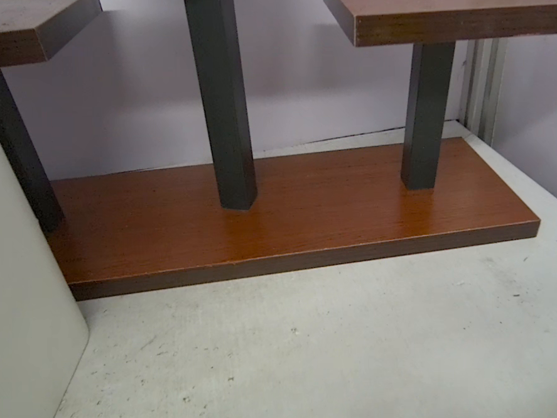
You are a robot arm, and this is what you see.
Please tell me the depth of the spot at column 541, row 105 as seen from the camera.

39.3 cm from the camera.

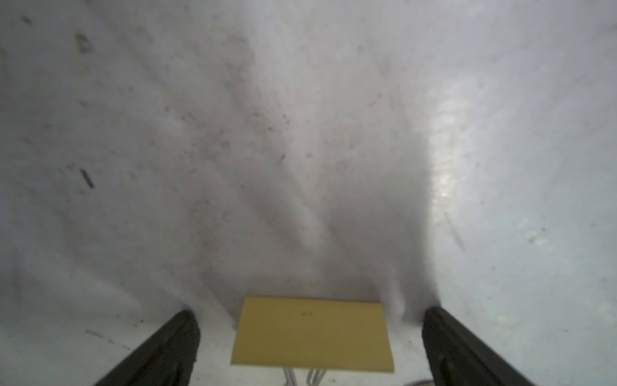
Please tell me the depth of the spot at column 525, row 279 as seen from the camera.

8.6 cm from the camera.

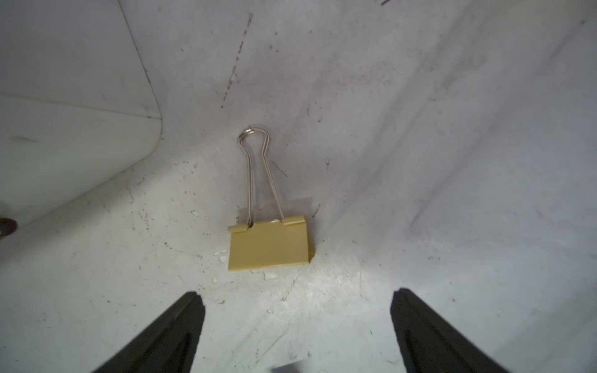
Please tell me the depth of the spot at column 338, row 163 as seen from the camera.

12.4 cm from the camera.

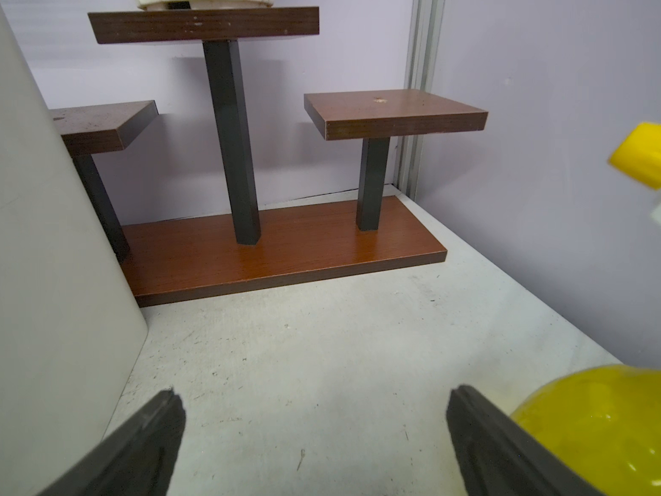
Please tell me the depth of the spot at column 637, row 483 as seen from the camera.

10.4 cm from the camera.

